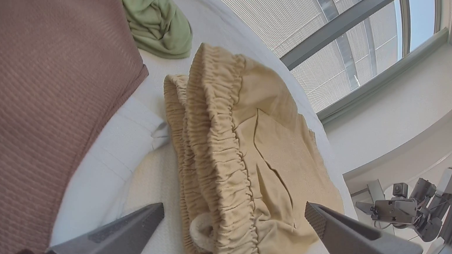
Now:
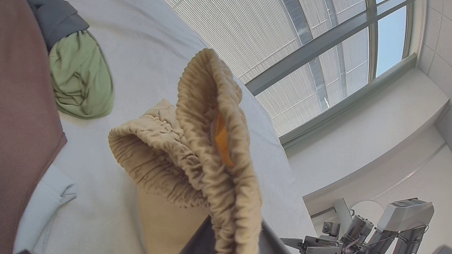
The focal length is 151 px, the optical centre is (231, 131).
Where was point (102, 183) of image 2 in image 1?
hidden
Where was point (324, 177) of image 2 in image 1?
[360, 156]
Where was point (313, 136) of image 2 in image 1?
[348, 113]
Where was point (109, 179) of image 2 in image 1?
hidden
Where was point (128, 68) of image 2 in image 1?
[191, 21]
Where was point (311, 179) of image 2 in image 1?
[346, 158]
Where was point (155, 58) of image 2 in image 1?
[210, 19]
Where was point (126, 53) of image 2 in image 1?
[185, 9]
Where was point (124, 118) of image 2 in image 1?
hidden
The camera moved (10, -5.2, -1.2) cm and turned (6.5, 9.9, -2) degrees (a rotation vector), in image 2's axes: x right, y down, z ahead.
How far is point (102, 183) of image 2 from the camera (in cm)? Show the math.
In image 1: hidden, so can't triangulate
Depth by eye ≈ 14.2 cm
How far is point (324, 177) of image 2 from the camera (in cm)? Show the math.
In image 1: (360, 156)
Lens distortion: too large to triangulate
Depth by eye ≈ 170.7 cm
